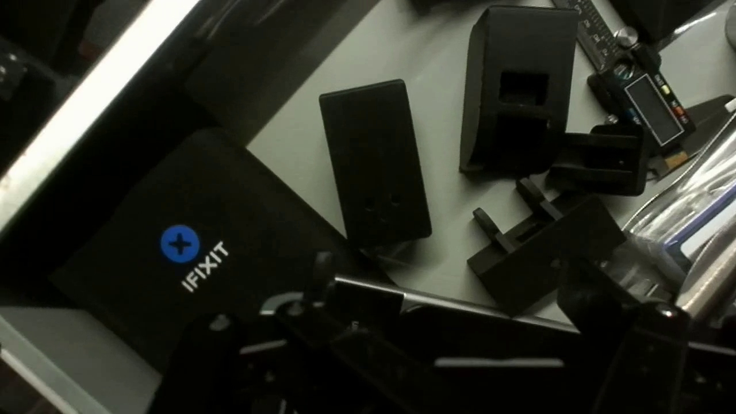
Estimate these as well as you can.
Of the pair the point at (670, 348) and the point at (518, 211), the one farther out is the point at (518, 211).
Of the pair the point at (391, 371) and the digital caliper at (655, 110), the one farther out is the digital caliper at (655, 110).
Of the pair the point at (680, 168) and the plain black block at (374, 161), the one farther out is the point at (680, 168).
